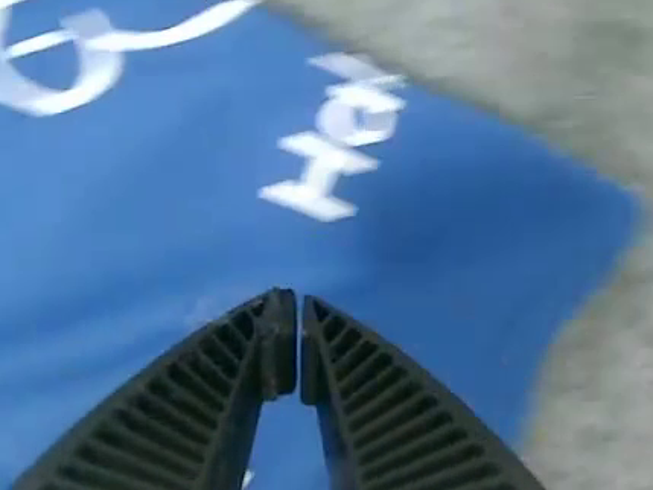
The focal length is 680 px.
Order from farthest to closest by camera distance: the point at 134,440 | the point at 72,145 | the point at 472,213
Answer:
the point at 472,213
the point at 72,145
the point at 134,440

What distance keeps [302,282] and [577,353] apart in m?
0.088

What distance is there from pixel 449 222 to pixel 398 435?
106 millimetres

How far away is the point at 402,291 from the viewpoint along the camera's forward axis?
0.195m

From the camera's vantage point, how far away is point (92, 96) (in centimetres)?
17.1

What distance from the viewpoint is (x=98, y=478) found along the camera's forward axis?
0.087 meters

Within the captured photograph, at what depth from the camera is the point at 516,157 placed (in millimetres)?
194

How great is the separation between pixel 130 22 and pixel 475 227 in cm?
10.8

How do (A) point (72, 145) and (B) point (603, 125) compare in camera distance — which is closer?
(A) point (72, 145)

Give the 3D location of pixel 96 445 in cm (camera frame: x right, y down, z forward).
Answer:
(-2.9, 2.5, 9.1)

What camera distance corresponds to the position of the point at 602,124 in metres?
0.196

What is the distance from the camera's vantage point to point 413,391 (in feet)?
0.351

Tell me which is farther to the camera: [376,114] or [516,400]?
[516,400]

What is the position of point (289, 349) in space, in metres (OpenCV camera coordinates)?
(-0.006, 0.018, 0.124)

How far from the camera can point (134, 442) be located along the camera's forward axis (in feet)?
0.304

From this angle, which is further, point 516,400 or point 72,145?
point 516,400

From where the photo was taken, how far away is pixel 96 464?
9.1cm

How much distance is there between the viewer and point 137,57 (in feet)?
0.560

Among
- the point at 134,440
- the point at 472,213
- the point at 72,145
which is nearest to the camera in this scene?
the point at 134,440

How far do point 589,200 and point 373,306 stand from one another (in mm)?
71

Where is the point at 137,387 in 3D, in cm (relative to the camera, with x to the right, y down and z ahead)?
(-2.8, 2.1, 10.3)

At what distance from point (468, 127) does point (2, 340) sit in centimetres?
13.5
